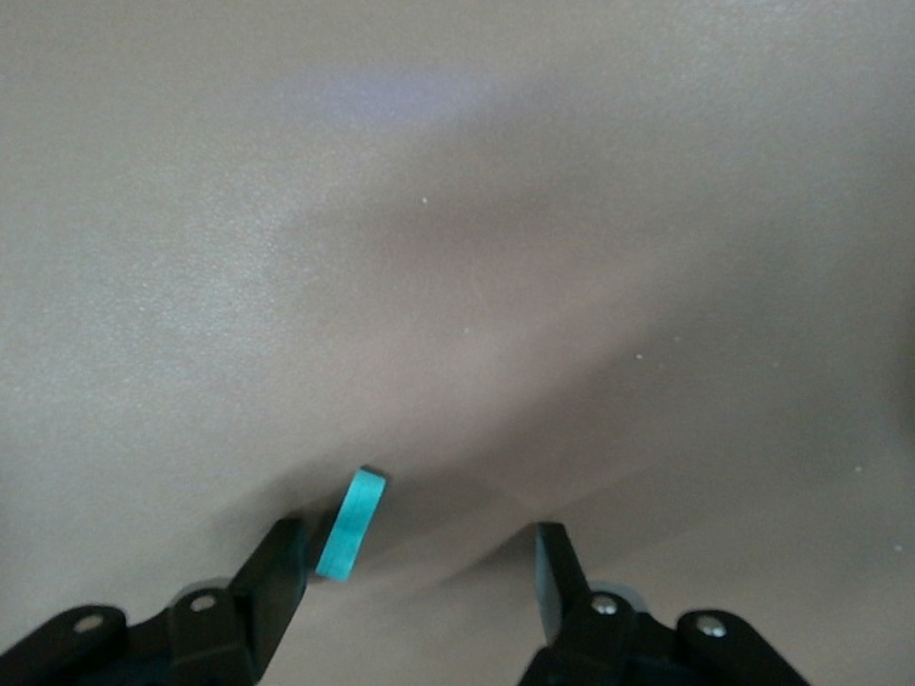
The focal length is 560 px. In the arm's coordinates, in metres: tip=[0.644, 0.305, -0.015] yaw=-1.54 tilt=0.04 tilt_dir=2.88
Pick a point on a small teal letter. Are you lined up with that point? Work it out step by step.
Small teal letter: at (352, 526)
Spot straight below the gripper: (424, 546)
Gap right in the image ≈ -0.016 m
Gap up in the image ≈ 0.018 m
Image right, in the arm's axes = (cos(yaw), sin(yaw)) = (cos(-1.54), sin(-1.54)) = (0.031, -1.000)
Image up, in the arm's axes = (-sin(yaw), cos(yaw)) = (1.000, 0.031)
Move = gap right * image right + gap up * image up = -0.016 * (0.031, -1.000) + 0.018 * (1.000, 0.031) = (0.018, 0.017) m
Target = tip + move = (0.644, 0.305) + (0.018, 0.017) = (0.662, 0.322) m
Length of the move = sqrt(0.018^2 + 0.017^2) = 0.025 m
Lined up (within 0.02 m)? 0.025 >= 0.02, so no
